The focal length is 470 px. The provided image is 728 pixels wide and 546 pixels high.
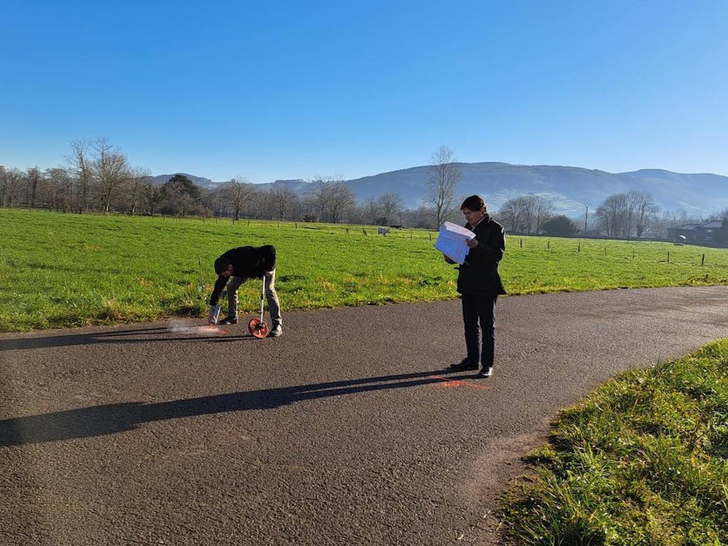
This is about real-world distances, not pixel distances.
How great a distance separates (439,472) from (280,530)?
132 cm

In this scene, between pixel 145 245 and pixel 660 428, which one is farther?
pixel 145 245

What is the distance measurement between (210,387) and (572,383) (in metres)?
4.32

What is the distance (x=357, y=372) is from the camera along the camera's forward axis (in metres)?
5.89

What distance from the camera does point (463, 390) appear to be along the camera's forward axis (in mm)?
5419

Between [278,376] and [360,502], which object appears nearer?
[360,502]

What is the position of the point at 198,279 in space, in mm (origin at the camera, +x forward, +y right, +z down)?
(13597, -4744, 181)

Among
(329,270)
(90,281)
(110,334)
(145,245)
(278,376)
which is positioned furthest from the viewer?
(145,245)

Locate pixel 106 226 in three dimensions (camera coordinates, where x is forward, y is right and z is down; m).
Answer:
(36.24, -19.68, -3.54)

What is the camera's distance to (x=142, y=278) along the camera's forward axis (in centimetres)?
1321

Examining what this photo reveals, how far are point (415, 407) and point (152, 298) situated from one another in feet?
23.5

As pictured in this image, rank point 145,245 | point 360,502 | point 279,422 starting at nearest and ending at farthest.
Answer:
point 360,502 < point 279,422 < point 145,245

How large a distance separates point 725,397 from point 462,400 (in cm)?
295

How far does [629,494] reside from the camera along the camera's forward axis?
129 inches

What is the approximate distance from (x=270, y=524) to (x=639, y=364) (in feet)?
19.9

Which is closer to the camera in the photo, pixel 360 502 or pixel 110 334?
pixel 360 502

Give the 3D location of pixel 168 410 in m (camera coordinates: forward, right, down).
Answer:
(4.49, -1.85, 1.30)

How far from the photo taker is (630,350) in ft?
25.2

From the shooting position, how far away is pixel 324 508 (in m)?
3.06

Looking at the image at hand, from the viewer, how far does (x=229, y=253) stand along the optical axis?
289 inches

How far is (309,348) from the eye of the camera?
6879 mm

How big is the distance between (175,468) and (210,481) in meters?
0.35

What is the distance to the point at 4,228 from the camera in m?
29.2
